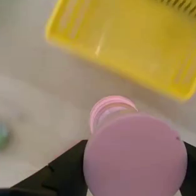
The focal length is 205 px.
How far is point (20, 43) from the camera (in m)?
0.24
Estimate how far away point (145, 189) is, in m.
0.09
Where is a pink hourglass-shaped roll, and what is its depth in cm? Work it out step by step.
Position in the image: (134, 158)
Opposite edges: (84, 148), (186, 163)
Size in pixels = √((186 - 84)² + (163 - 148)²) = 103 px
Physical size ≈ 4.3 cm
Distance = focal length × physical size / size in pixels = 205 × 4.3 / 103 = 8.6 cm
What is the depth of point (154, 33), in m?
0.24
